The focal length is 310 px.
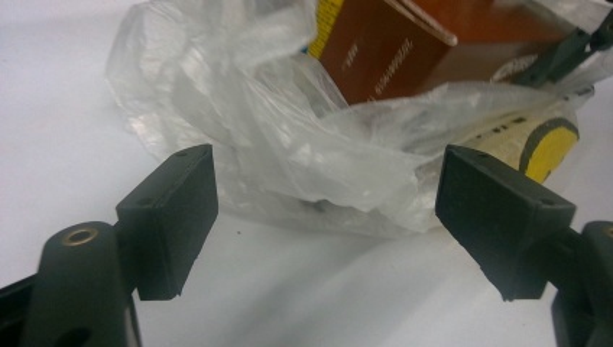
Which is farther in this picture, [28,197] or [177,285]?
[28,197]

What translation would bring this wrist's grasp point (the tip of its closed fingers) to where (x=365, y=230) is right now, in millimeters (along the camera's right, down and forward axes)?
(20, 27, 50)

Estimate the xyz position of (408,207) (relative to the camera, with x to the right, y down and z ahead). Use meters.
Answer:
(0.044, 0.015, 0.135)

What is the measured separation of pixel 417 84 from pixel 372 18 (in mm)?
40

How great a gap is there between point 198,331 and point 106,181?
3.46 inches

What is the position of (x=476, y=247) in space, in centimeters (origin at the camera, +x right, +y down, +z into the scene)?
(4.6, 2.0, 8.5)

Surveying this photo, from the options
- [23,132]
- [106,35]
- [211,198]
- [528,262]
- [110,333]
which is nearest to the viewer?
[110,333]

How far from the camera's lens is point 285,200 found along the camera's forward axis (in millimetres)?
159

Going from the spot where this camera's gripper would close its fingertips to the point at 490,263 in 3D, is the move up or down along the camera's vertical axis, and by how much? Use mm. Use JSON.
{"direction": "down", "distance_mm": 21}

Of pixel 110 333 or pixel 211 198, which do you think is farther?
pixel 211 198

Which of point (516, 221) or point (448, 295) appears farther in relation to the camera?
point (448, 295)

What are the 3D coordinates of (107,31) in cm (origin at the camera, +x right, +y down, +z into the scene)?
(-15.4, -11.0, 24.0)

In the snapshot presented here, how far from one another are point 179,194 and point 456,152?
0.253 ft

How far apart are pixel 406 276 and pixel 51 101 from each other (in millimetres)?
220

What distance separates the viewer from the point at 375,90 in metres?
0.166

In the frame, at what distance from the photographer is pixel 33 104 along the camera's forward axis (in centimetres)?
17.8

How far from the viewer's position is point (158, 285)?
0.072m

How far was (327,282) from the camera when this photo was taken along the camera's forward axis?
0.464 ft

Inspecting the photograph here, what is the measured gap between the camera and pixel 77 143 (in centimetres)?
16.6

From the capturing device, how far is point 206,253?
0.141 meters

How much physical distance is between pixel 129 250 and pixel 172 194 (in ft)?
0.050

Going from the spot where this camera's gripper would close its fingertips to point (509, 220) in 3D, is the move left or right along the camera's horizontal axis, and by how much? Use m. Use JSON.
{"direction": "right", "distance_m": 0.038}

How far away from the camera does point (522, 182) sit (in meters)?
0.076

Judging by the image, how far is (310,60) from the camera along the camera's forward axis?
18.7 centimetres

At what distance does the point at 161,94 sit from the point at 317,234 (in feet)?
0.389

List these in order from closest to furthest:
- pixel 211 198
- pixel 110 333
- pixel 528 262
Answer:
1. pixel 110 333
2. pixel 528 262
3. pixel 211 198

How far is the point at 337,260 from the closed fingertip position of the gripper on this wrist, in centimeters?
5.6
